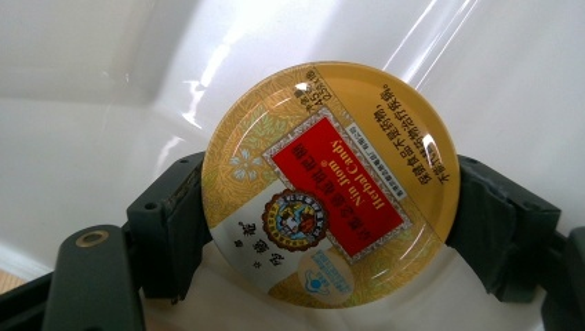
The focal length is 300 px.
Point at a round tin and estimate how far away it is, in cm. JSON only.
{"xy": [331, 167], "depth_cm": 6.8}
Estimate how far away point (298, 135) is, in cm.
6.7
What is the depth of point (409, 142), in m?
0.07
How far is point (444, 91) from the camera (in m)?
0.17
